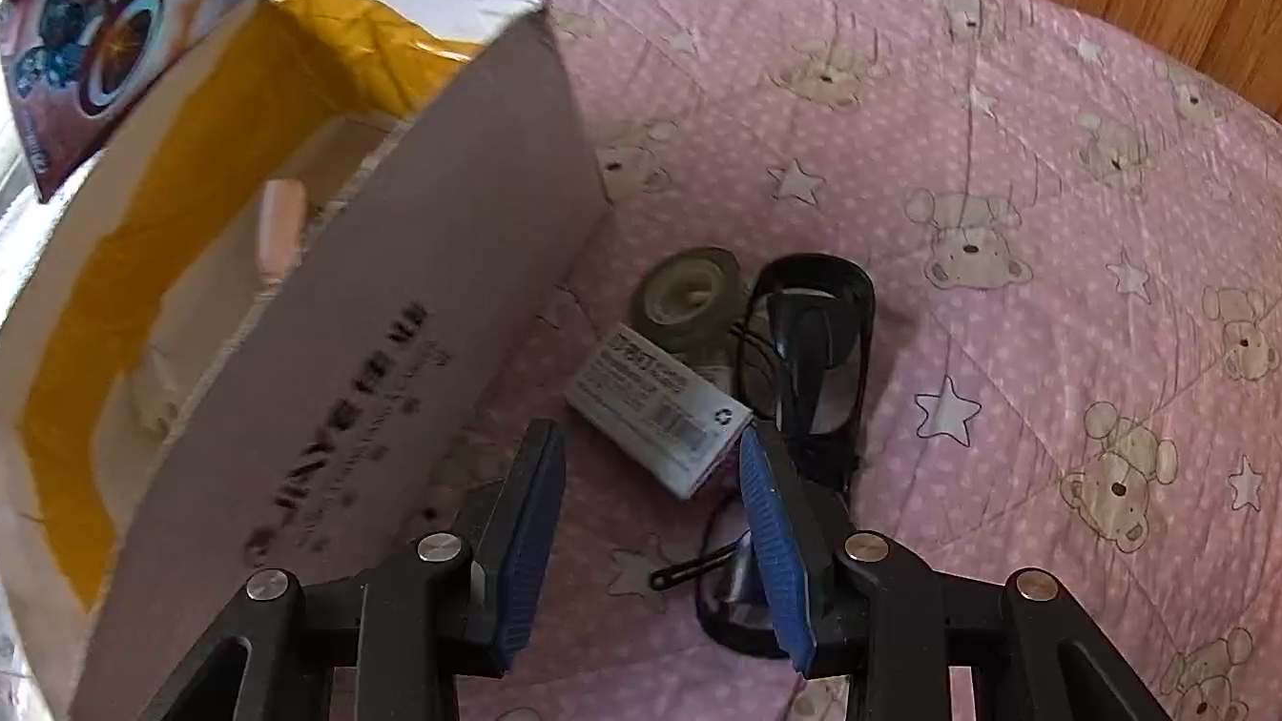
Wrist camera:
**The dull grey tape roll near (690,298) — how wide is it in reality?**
I'd estimate 48 millimeters.

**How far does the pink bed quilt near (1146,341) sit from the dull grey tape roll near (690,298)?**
About 220 millimeters apart.

